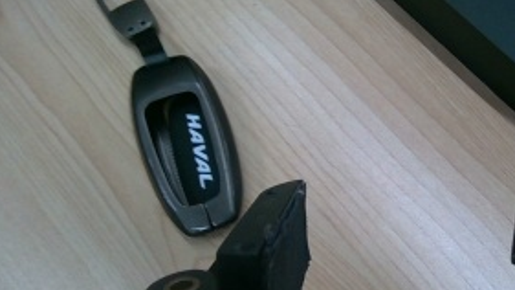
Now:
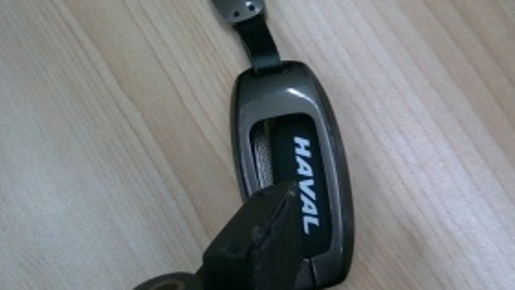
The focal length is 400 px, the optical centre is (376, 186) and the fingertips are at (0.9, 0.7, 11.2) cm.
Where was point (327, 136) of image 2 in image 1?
[209, 108]
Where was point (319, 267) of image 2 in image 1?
[212, 210]
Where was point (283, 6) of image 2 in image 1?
[173, 22]
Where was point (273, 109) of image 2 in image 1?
[163, 91]
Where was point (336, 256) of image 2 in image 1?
[226, 200]
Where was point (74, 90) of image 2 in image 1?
[0, 109]
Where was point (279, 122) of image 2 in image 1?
[173, 105]
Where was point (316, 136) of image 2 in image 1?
[201, 109]
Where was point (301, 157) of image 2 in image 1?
[193, 129]
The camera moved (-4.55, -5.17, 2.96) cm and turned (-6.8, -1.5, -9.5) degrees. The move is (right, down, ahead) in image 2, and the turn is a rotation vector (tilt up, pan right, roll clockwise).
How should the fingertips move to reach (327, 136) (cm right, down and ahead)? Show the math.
In image 1: (209, 108)
Lens distortion: small
With the camera's turn undone = (209, 108) rotated by (6.8, 1.5, 9.5) degrees = (235, 32)
Disparity in y = 32 − 136 = -104 px
Pixels from centre = 32 − 186 = -154 px
Depth = (focal length × move down − pixels from centre × move ahead) ÷ disparity = (400 × (-5.17) − (-154) × 2.96) ÷ (-104) = (-2068 − (-455.84)) ÷ (-104) = -1612.16 ÷ (-104) = 15.5 cm
Right of the camera = (x − centre x) × depth ÷ focal length = (327 − 376) × 15.5 ÷ 400 = -1.9 cm
Down from the camera = (y − centre y) × depth ÷ focal length = (136 − 186) × 15.5 ÷ 400 = -1.9 cm
Offset = (right, down, depth) − fingertips = (-1.9, -1.9, 15.5) − (0.9, 0.7, 11.2) = (-2.8, -2.6, 4.3) cm
Would closing now pinch that exact spot? no
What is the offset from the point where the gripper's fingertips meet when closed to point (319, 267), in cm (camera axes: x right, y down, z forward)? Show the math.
In image 1: (212, 210)
Lens distortion: small
With the camera's turn undone = (212, 210) rotated by (6.8, 1.5, 9.5) degrees = (226, 136)
Disparity in y = 136 − 267 = -131 px
Pixels from centre = 136 − 186 = -50 px
Depth = (focal length × move down − pixels from centre × move ahead) ÷ disparity = (400 × (-5.17) − (-50) × 2.96) ÷ (-131) = (-2068 − (-148)) ÷ (-131) = -1920 ÷ (-131) = 14.7 cm
Right of the camera = (x − centre x) × depth ÷ focal length = (319 − 376) × 14.7 ÷ 400 = -2.1 cm
Down from the camera = (y − centre y) × depth ÷ focal length = (267 − 186) × 14.7 ÷ 400 = 3.0 cm
Offset = (right, down, depth) − fingertips = (-2.1, 3.0, 14.7) − (0.9, 0.7, 11.2) = (-3.0, 2.3, 3.5) cm
Would closing now pinch that exact spot? no
